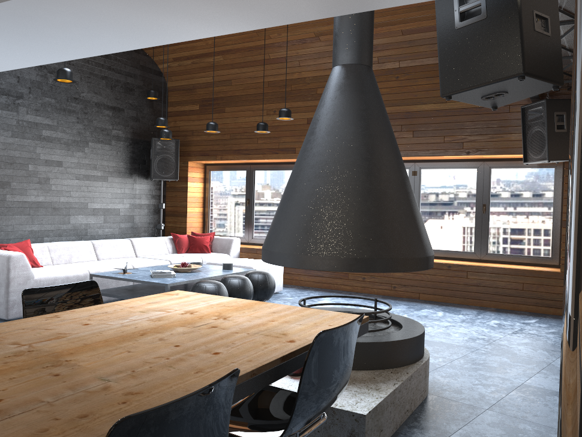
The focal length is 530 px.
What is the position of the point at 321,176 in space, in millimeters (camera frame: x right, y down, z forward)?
(193, -270, 3396)

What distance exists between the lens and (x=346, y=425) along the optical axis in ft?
8.52

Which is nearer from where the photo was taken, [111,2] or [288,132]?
[111,2]

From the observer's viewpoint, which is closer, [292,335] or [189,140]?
[292,335]

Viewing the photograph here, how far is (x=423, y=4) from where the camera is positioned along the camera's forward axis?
662 centimetres

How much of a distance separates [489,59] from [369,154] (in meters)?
1.04

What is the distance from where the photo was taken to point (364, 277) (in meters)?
7.70

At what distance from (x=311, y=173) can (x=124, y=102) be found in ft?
20.0

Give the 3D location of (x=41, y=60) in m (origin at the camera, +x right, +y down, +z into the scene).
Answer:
(-1.83, -1.15, 3.87)

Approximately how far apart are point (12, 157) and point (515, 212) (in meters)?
6.71

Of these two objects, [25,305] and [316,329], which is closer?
[316,329]

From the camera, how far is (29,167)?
283 inches

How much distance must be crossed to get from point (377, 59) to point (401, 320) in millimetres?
4719

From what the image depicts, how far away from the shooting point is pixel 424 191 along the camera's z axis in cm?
774

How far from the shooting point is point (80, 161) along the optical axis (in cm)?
791

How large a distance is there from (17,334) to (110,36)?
2001 mm

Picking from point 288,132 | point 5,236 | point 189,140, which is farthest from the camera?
point 189,140

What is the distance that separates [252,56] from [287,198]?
5388 mm

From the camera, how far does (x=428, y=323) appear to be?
5.81 metres

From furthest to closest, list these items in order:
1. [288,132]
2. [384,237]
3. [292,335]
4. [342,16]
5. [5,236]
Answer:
[288,132] > [5,236] > [342,16] > [384,237] > [292,335]

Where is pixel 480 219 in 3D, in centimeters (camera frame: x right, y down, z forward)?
(260, 1, 735)

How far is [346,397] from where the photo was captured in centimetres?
278

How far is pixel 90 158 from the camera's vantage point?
8.07m
